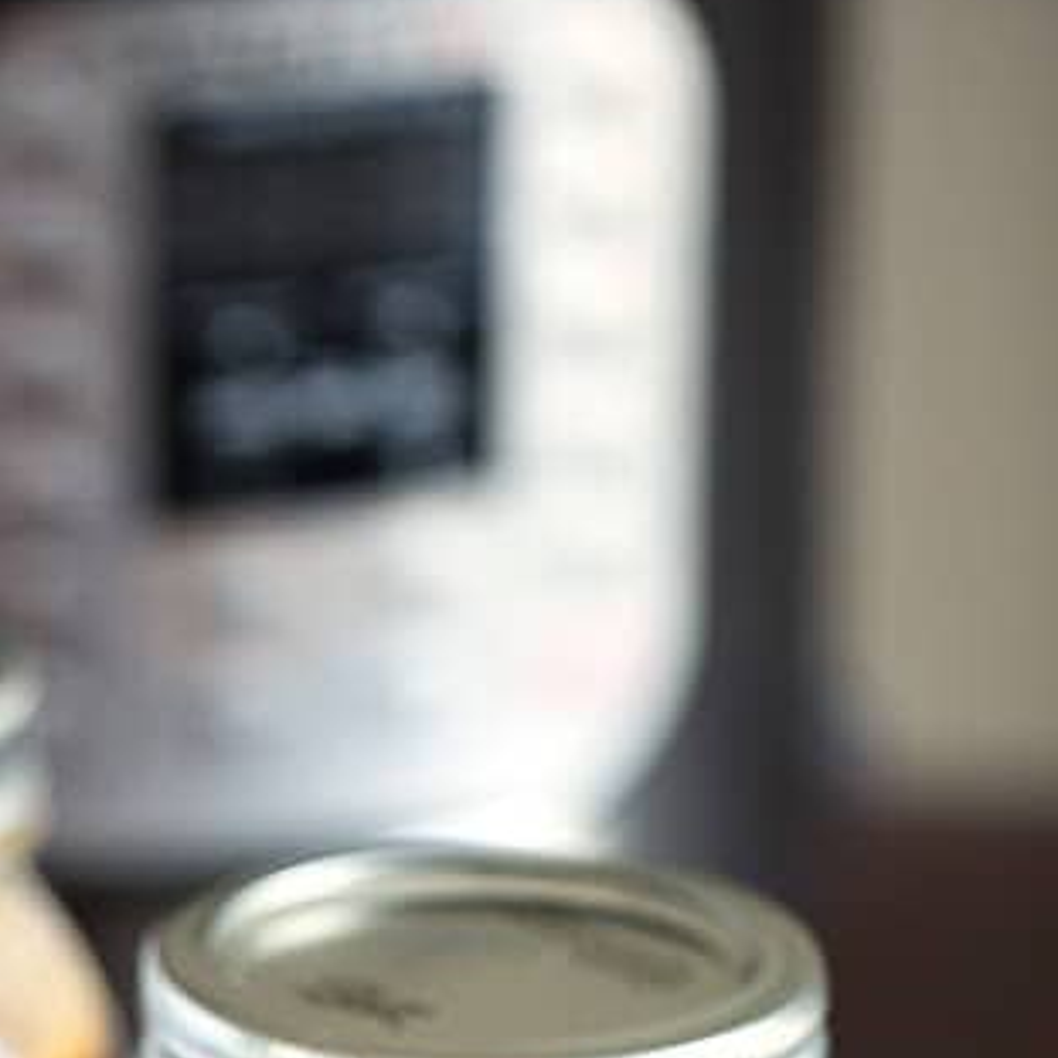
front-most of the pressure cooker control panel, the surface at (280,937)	the surface at (280,937)
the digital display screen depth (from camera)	1.30 m
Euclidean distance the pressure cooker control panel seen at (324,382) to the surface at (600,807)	0.09 m
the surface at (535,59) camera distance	1.30 m
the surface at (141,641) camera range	1.31 m
